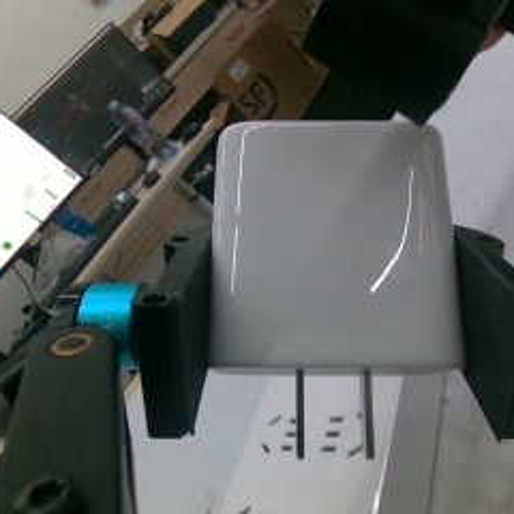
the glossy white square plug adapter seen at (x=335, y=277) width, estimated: 4 cm.
